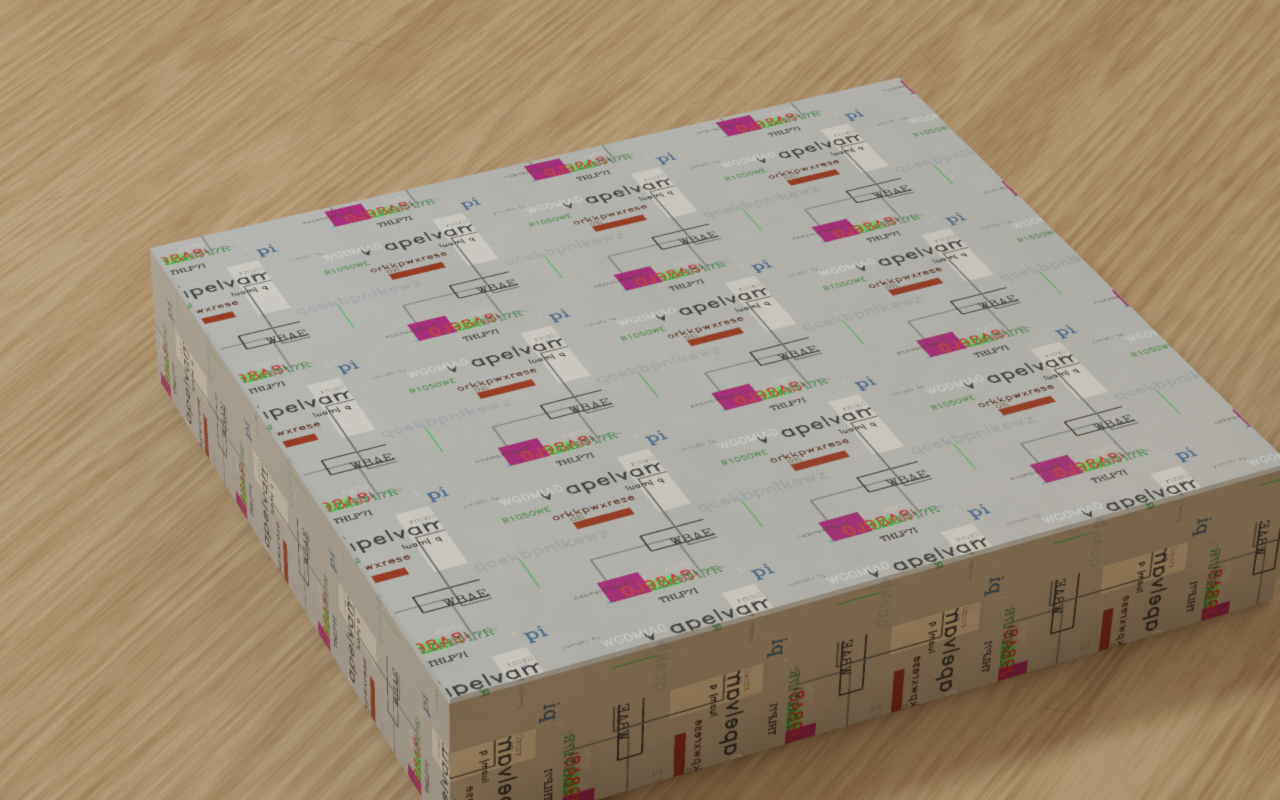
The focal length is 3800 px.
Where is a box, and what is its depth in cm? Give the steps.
Location: (703, 444)
Edge pixels: (265, 548), (1167, 343)
Size in the image = sqrt((1167 - 265)^2 + (548 - 343)^2) = 925 px
Actual size ≈ 23.1 cm
Depth = focal length * actual size / size in the image = 3800 * 23.1 / 925 = 94.9 cm
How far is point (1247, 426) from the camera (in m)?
0.92
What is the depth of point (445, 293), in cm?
96.2
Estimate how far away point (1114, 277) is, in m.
1.05
